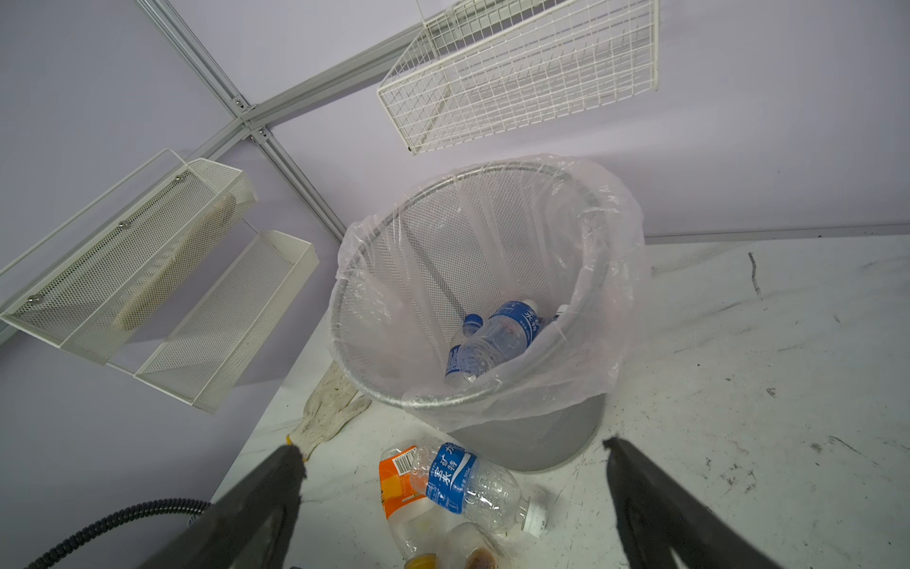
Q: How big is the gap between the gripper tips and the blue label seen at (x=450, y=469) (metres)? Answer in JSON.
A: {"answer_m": 0.332}
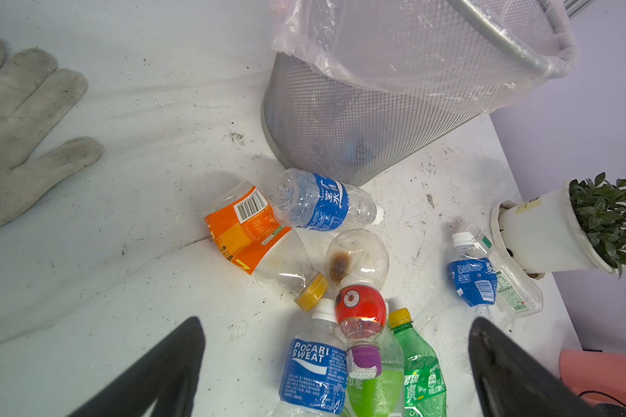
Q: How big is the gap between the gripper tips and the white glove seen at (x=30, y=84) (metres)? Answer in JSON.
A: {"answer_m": 0.381}
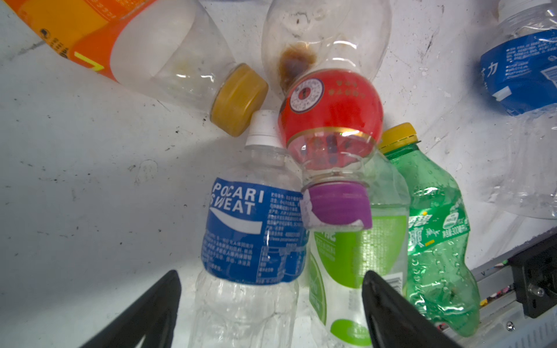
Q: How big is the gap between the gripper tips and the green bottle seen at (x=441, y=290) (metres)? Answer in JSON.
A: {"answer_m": 0.144}
